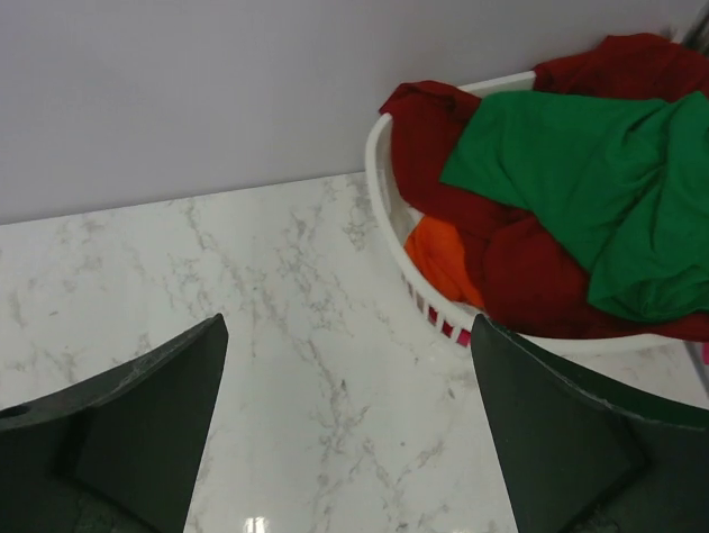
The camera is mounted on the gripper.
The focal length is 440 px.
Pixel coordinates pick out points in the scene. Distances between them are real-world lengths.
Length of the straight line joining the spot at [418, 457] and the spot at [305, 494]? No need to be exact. Approx. 13 cm.
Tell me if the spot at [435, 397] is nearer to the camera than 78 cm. Yes.
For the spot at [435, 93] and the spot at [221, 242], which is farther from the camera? The spot at [221, 242].
